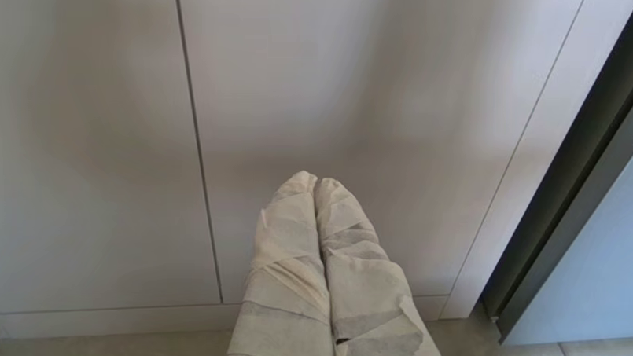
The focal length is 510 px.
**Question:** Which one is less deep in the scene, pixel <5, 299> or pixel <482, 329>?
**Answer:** Pixel <5, 299> is closer to the camera.

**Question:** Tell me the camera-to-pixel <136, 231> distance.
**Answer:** About 82.5 centimetres.

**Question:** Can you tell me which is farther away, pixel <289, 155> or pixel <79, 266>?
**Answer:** That's pixel <79, 266>.

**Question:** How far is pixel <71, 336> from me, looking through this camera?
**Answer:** It's 103.3 centimetres away.

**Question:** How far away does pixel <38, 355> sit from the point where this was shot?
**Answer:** Its depth is about 100.1 centimetres.

